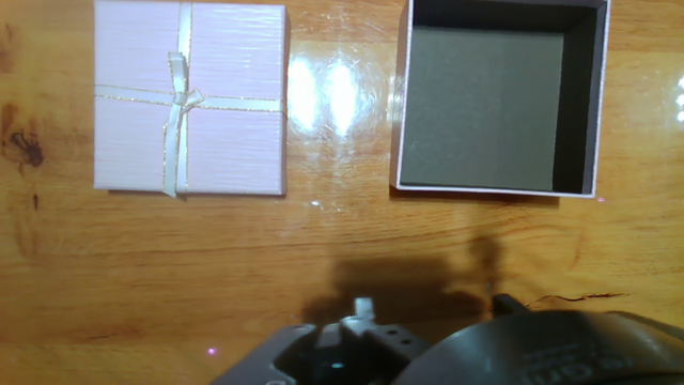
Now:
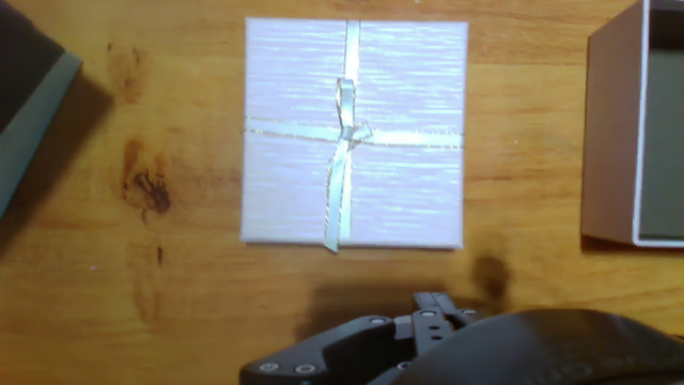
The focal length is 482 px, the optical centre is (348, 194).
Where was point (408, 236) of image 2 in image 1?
[236, 185]
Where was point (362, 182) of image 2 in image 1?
[197, 140]
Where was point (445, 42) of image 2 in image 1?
[264, 22]
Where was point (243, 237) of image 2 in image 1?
[96, 186]
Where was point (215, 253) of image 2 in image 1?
[82, 201]
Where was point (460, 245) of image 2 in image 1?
[279, 192]
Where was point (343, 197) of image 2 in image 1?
[179, 152]
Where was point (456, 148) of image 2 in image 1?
[275, 112]
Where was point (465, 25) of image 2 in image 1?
[282, 7]
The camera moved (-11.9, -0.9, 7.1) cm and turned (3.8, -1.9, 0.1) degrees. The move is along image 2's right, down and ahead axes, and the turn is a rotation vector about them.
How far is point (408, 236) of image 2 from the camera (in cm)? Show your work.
In image 1: (236, 185)
Lens distortion: small
With the camera's turn undone = (236, 185) rotated by (-3.8, 1.9, -0.1) degrees = (253, 217)
Disparity in x = 253 - 408 = -155 px
Pixels from centre = 253 - 348 = -95 px
Depth = (focal length × move right - pixels from centre × move ahead) / disparity = (482 × (-11.9) - (-95) × 7.1) / (-155) = (-5735.8 - (-674.5)) / (-155) = -5061.3 / (-155) = 32.7 cm
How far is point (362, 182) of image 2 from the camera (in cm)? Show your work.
In image 1: (197, 140)
Lens distortion: small
With the camera's turn undone = (197, 140) rotated by (-3.8, 1.9, -0.1) degrees = (215, 173)
Disparity in x = 215 - 362 = -147 px
Pixels from centre = 215 - 348 = -133 px
Depth = (focal length × move right - pixels from centre × move ahead) / disparity = (482 × (-11.9) - (-133) × 7.1) / (-147) = (-5735.8 - (-944.3)) / (-147) = -4791.5 / (-147) = 32.6 cm
